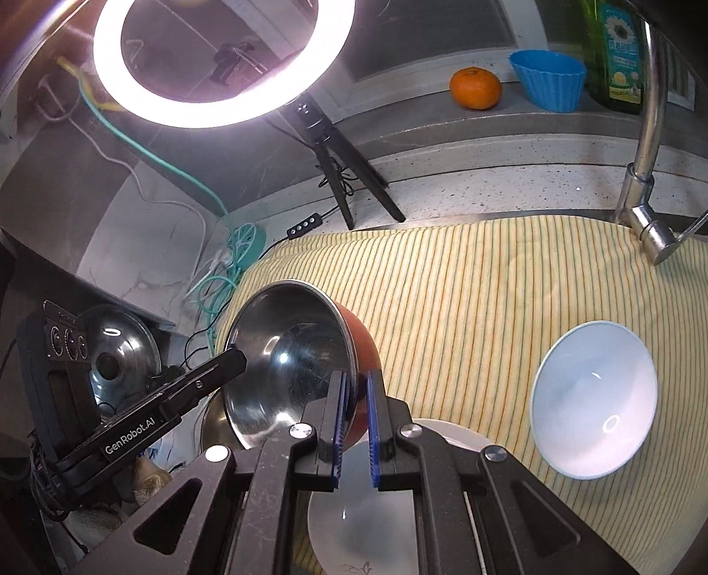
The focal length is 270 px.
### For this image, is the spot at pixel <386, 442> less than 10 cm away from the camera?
yes

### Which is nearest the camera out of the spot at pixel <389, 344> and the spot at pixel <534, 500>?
Should be the spot at pixel <534, 500>.

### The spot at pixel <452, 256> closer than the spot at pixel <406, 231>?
yes

